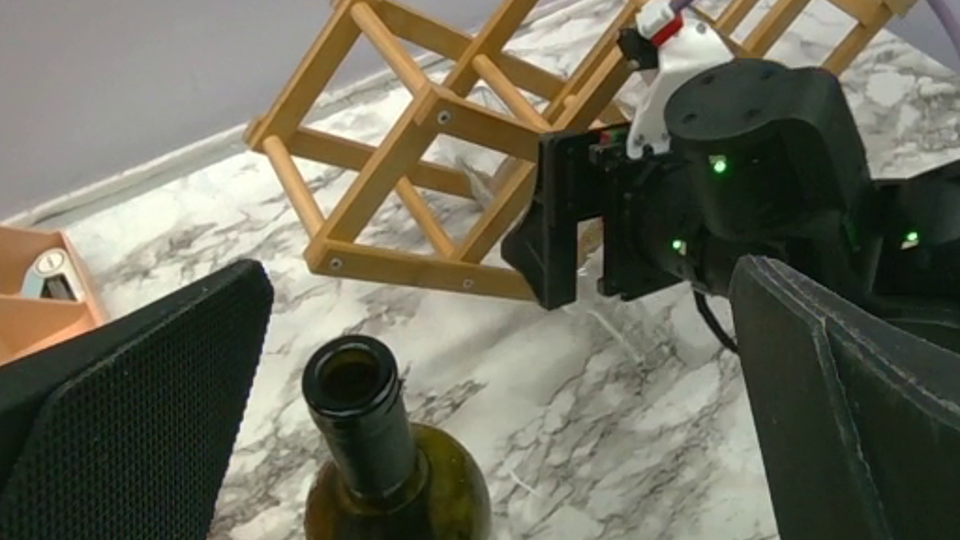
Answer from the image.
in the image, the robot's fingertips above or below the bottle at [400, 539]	above
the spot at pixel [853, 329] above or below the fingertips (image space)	below
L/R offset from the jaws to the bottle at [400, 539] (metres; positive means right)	-0.043
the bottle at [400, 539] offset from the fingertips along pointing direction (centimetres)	0.7
